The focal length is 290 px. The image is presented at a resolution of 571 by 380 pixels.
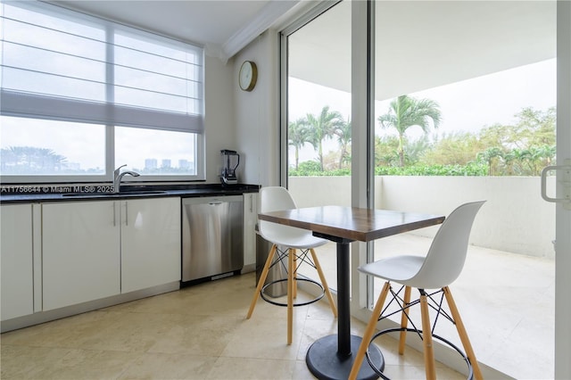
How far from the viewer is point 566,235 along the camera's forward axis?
1.17 metres

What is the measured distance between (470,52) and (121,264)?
2811 millimetres

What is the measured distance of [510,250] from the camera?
4.76 ft

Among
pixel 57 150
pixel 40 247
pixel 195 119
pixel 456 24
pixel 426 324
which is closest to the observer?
pixel 426 324

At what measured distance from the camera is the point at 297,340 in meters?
1.85

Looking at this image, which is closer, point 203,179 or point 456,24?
point 456,24

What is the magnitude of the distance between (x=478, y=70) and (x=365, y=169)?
86cm

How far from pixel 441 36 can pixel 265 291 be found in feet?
7.42

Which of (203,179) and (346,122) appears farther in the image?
(203,179)

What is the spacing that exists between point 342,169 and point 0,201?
2.36 m

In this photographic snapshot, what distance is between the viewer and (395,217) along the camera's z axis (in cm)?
151

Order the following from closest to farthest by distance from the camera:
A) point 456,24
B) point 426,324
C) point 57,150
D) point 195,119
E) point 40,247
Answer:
point 426,324, point 456,24, point 40,247, point 57,150, point 195,119

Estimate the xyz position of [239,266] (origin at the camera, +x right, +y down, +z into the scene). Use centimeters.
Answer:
(-48, 80, 304)

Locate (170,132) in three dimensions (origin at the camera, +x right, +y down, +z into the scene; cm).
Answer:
(-130, -65, 327)

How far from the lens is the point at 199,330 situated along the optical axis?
197cm

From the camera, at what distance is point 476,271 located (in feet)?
5.24

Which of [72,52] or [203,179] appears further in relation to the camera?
[203,179]

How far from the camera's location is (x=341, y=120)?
7.77 ft

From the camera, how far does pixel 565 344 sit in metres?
1.17

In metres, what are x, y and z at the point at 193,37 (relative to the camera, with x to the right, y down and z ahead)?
(-1.02, -1.69, 3.21)

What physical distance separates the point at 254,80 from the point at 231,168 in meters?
1.05

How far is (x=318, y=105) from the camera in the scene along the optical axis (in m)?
2.61

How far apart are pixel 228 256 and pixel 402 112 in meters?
2.08
